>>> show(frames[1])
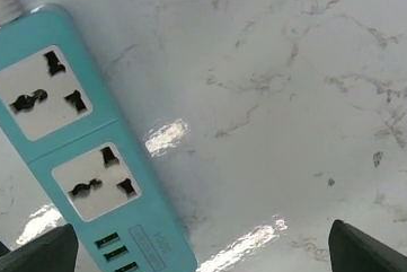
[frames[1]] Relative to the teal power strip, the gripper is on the right.
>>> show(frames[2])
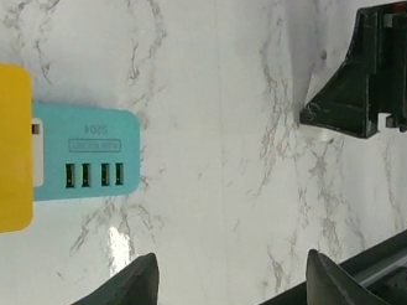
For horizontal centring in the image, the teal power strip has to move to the right.
